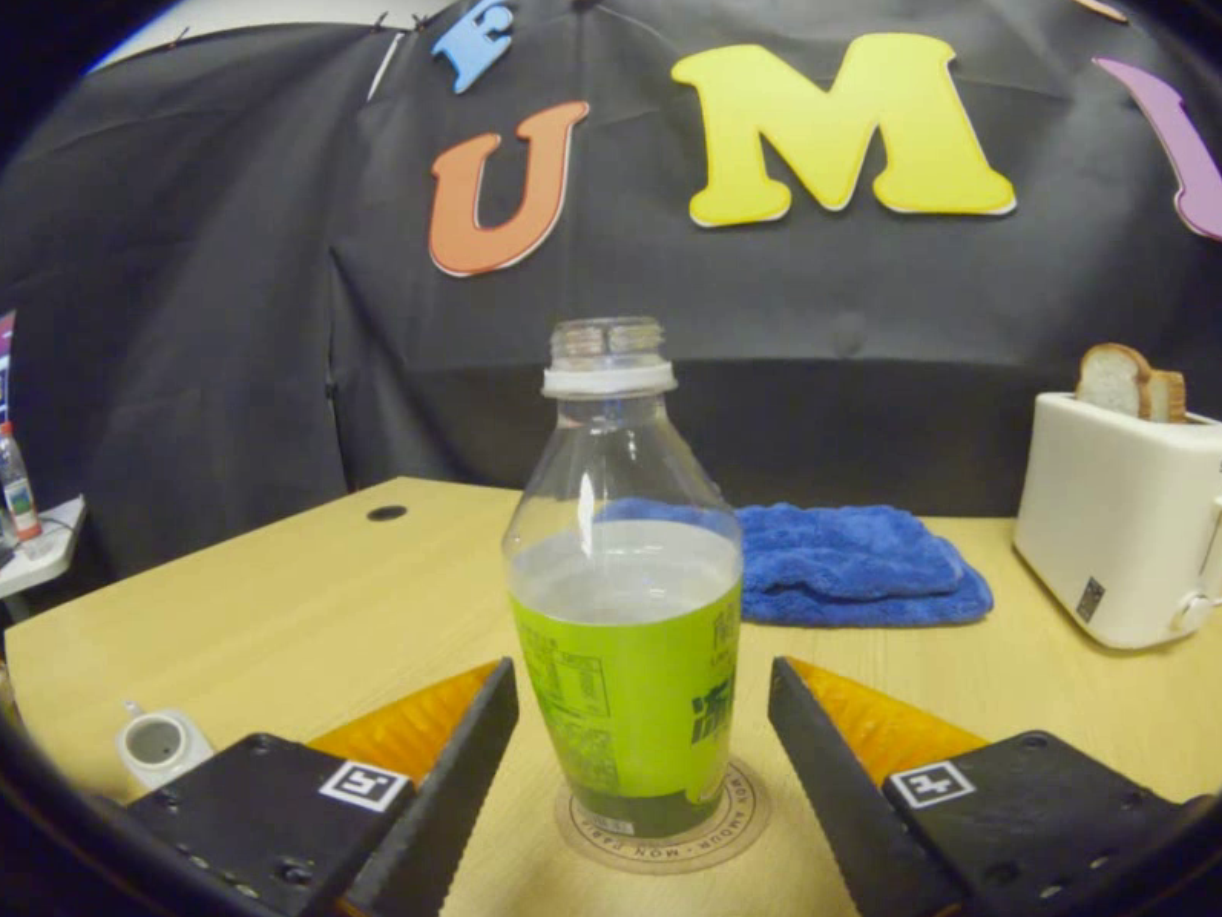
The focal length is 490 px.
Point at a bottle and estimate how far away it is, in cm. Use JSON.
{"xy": [624, 540], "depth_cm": 10.0}
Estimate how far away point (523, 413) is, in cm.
67.4
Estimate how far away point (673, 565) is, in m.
0.100
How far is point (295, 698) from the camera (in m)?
0.221
